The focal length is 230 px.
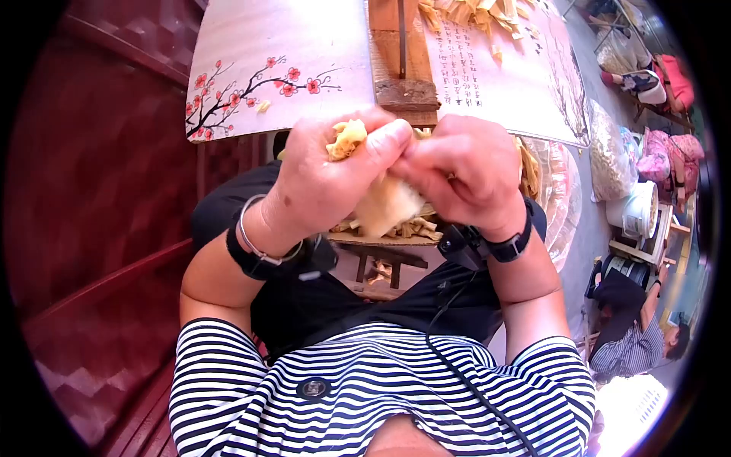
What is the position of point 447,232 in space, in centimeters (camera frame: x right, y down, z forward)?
(9.6, 2.2, 23.7)

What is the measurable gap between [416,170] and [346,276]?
617mm

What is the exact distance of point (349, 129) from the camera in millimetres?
122

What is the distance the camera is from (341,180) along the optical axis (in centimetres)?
12.9

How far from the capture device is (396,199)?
0.498 ft

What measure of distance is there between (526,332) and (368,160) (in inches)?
11.02

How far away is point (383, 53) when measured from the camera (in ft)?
0.63

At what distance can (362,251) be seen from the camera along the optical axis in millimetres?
714

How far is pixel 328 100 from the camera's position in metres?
0.22

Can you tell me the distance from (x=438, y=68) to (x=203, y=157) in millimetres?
415

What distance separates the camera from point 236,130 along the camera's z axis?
8.87 inches

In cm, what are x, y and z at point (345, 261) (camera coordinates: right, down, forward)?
(-4.0, 15.6, 72.8)

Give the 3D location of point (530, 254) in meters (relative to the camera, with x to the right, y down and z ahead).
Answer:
(0.195, 0.048, 0.210)

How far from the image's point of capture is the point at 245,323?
0.26 m

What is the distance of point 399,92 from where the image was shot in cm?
18.9
